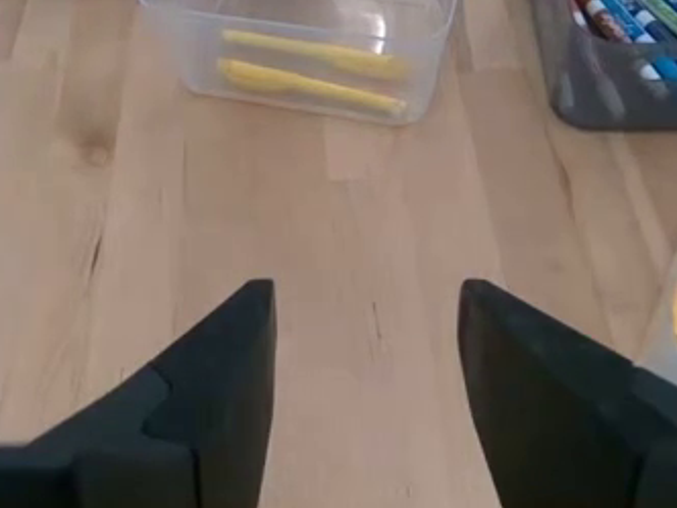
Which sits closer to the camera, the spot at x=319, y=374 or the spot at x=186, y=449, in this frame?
the spot at x=186, y=449
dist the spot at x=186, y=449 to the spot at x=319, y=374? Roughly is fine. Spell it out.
thirty centimetres
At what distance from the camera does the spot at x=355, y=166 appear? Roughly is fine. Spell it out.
forty-two centimetres
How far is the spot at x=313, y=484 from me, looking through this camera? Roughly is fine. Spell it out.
thirty-three centimetres
